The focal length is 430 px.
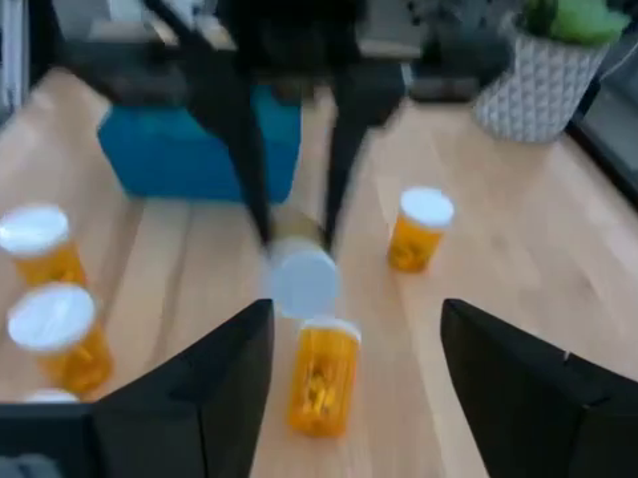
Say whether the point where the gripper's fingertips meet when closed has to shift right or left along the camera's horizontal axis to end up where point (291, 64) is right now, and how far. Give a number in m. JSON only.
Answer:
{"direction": "left", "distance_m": 0.021}

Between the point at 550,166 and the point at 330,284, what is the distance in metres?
0.494

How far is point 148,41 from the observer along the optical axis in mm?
171

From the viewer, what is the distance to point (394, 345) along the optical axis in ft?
1.095

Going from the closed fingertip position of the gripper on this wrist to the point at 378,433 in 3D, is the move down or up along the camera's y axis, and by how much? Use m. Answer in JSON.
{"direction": "down", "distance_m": 0.110}

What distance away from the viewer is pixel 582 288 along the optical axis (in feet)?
1.302

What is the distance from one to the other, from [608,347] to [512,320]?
78 millimetres

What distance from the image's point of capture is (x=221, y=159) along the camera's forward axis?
391 mm

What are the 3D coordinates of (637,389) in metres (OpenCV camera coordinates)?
(0.046, 0.022, 0.062)

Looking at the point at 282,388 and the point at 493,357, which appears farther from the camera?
the point at 282,388

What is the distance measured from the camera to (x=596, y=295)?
393 millimetres

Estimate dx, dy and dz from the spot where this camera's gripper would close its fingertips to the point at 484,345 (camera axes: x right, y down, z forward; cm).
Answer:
(2.2, 0.1, -2.6)

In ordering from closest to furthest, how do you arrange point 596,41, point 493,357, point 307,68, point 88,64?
point 493,357 < point 88,64 < point 307,68 < point 596,41

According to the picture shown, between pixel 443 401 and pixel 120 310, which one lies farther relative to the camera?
pixel 120 310

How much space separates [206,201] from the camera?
1.408 feet

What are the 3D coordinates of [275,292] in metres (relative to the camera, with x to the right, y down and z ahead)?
(-0.015, 0.019, 0.148)

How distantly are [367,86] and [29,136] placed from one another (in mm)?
461

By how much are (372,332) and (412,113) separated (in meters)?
0.368

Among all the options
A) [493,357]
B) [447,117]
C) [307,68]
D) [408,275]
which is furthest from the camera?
[447,117]

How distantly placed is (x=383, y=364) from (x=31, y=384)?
243 millimetres

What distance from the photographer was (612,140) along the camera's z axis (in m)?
2.327

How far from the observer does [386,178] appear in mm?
487

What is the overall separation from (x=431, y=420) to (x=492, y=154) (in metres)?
0.369

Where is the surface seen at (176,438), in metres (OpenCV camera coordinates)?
(-0.017, 0.024, 0.050)

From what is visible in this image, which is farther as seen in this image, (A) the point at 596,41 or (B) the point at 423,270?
(A) the point at 596,41

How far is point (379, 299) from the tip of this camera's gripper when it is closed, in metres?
0.260

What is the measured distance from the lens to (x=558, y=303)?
1.250 feet
